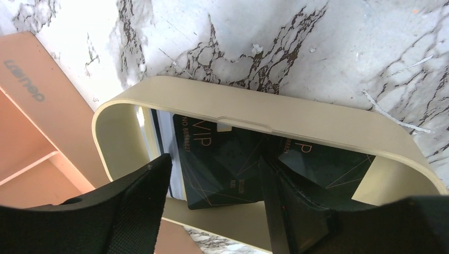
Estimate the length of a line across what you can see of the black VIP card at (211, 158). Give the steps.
True size ≈ 5.2 cm
Edges: (180, 162), (260, 153)
Size in pixels = √((260 - 180)² + (162 - 153)²) = 81 px
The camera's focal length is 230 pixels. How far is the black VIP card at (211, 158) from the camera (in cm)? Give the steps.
Depth = focal length · true size / size in pixels = 230 · 5.2 / 81 = 14.8 cm
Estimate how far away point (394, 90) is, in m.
0.12
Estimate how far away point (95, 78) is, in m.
0.17
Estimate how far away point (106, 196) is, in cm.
7.8
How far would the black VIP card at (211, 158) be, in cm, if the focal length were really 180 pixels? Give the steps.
Depth = focal length · true size / size in pixels = 180 · 5.2 / 81 = 11.6 cm
